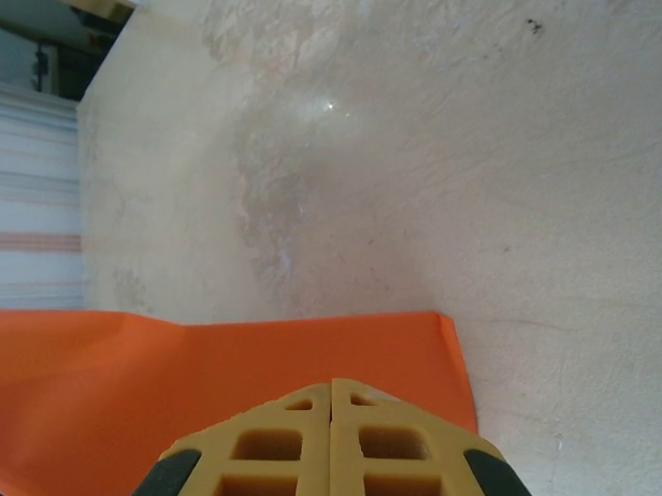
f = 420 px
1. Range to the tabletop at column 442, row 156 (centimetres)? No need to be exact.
Roughly 23 centimetres from the viewpoint.
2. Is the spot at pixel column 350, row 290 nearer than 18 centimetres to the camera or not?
Nope
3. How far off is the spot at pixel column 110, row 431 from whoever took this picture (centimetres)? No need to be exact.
12 centimetres.
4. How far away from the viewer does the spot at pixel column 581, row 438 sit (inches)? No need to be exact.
7 inches.
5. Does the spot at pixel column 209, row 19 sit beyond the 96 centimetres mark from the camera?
Nope
